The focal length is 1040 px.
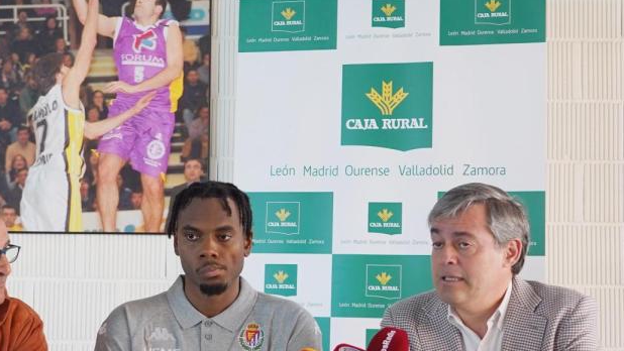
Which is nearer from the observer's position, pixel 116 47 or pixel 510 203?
pixel 510 203

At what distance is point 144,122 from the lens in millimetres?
4150

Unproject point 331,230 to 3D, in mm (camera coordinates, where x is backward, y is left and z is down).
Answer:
(-3842, -72, 202)

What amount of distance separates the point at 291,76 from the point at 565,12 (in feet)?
3.82

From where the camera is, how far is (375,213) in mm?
3824

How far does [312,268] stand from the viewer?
3.84 m

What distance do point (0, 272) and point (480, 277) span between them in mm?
1149

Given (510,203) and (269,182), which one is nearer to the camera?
(510,203)

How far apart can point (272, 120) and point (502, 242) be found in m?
1.51

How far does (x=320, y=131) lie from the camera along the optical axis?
12.7 ft

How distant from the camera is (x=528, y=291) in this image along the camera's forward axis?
2.66 meters

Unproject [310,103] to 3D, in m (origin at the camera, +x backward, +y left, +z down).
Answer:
(-3.90, 0.01, -0.27)

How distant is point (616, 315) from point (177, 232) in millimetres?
2247

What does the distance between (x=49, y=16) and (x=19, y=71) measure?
0.83 feet

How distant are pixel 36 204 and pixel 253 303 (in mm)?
1890

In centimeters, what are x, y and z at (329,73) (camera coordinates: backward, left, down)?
(-390, -7, -38)

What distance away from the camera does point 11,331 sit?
2484 millimetres

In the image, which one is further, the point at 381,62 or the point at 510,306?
the point at 381,62

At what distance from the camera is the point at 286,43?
3.94 meters

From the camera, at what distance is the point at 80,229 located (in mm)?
4139

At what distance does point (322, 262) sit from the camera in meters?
3.84
